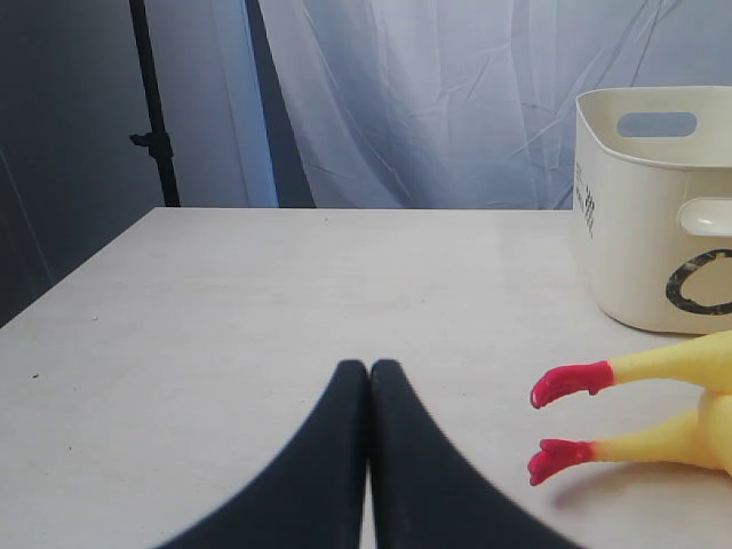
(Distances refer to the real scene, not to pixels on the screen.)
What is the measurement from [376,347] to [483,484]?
1.288ft

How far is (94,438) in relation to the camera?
15.53 inches

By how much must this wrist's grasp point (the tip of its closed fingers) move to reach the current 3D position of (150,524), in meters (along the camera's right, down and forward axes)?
(-0.126, 0.128, 0.211)

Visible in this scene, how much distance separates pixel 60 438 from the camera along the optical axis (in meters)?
0.397

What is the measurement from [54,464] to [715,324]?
0.484m

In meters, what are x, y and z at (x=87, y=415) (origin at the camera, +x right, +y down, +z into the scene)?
(-0.202, 0.122, 0.415)

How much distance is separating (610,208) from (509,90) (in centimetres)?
39.0

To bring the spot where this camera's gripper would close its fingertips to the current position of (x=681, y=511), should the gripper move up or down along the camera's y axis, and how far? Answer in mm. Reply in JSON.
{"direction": "down", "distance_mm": 113}

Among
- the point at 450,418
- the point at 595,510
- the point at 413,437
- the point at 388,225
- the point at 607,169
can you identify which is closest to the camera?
the point at 413,437

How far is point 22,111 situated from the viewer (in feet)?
4.057

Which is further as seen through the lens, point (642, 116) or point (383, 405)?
point (642, 116)

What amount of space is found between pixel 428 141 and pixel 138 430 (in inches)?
23.60

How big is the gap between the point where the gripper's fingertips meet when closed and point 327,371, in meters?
0.328

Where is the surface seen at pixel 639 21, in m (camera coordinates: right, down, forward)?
(0.346, -0.286, 0.715)

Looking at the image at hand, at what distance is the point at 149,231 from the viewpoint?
702 millimetres

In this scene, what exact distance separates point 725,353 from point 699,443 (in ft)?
0.196

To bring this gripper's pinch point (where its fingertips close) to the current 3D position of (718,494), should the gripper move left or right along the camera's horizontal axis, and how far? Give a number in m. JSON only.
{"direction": "right", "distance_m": 0.198}

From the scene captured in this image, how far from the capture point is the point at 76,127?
3.967 feet

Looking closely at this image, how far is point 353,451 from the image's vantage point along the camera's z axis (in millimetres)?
81

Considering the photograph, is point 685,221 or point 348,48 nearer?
point 685,221

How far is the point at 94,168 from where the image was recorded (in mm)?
1243

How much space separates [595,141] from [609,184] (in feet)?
0.141

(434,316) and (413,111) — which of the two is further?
(413,111)

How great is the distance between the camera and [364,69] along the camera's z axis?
33.21 inches

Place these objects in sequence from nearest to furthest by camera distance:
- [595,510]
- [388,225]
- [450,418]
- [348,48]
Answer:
[595,510] < [450,418] < [388,225] < [348,48]

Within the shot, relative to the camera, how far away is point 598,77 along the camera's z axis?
2.469 ft

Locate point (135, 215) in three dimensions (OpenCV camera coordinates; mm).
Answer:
(-513, -75, 1269)
